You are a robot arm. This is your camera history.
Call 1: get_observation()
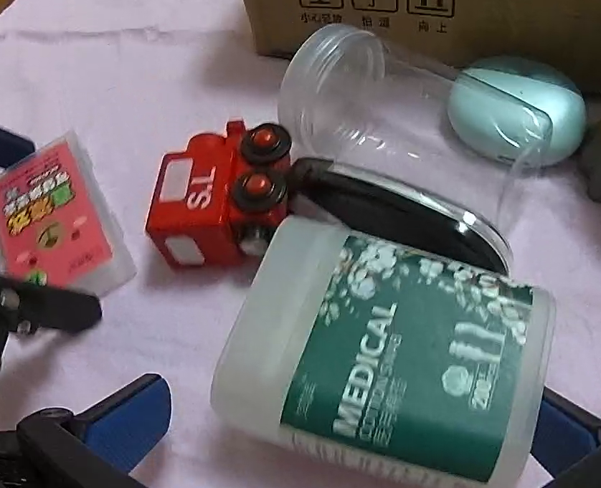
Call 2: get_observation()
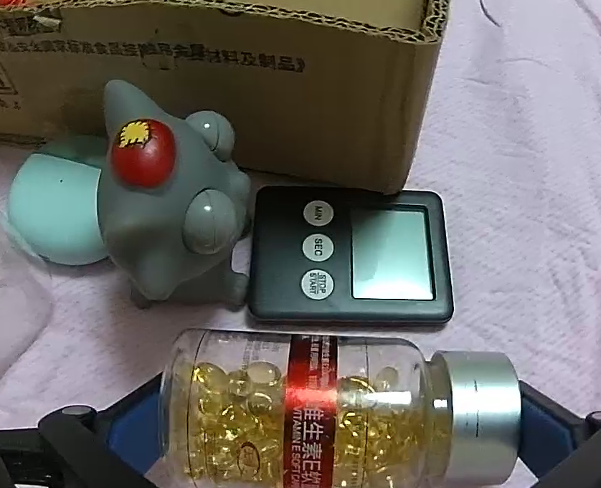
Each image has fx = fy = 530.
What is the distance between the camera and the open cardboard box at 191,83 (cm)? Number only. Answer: 16.2
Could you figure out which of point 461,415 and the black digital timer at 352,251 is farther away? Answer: black digital timer at 352,251
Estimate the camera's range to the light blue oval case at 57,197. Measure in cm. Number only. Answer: 17.6
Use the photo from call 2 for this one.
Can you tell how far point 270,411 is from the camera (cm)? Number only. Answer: 11.5
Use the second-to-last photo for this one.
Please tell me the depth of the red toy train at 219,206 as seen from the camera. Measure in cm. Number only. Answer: 17.7
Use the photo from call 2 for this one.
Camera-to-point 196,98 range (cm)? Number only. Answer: 16.8
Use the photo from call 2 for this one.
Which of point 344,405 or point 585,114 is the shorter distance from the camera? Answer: point 344,405
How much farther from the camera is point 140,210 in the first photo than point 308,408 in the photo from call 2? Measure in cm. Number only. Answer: 10.0
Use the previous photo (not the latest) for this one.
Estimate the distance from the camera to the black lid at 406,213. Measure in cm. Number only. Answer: 15.7
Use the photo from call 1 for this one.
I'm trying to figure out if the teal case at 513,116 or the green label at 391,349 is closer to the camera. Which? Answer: green label
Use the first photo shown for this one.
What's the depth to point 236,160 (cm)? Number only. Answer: 19.0
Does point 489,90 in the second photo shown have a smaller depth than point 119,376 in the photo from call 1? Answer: no
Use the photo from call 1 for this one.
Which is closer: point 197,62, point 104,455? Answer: point 104,455
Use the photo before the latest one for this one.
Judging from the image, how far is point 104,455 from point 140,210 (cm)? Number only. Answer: 13.3
